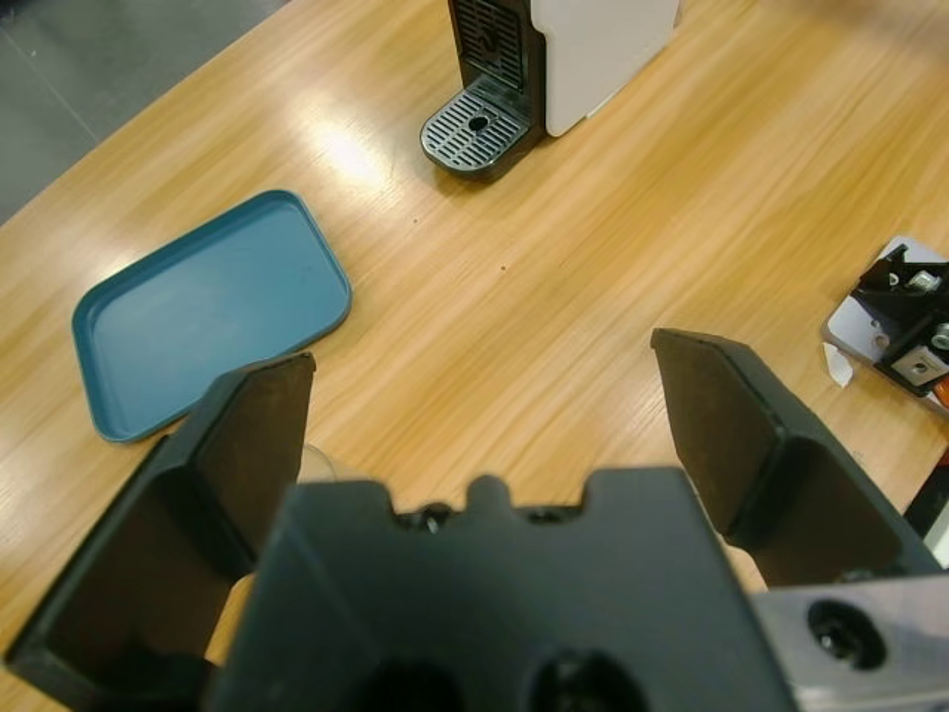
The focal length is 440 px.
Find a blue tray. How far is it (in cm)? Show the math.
Pixel: (252, 285)
Opposite edges: (84, 381), (325, 243)
Span in the image = sqrt((325 - 84)^2 + (381 - 243)^2) = 278 px
True span ≈ 24.3 cm
Distance = focal length * true span / span in the image = 440 * 24.3 / 278 = 38.5 cm
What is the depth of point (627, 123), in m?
0.409
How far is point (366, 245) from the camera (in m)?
0.401
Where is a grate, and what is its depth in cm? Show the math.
Pixel: (469, 134)
Opposite edges: (438, 160), (497, 109)
Span in the image = sqrt((497 - 438)^2 + (160 - 109)^2) = 78 px
True span ≈ 7.3 cm
Distance = focal length * true span / span in the image = 440 * 7.3 / 78 = 41.2 cm
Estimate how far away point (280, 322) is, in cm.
38.4
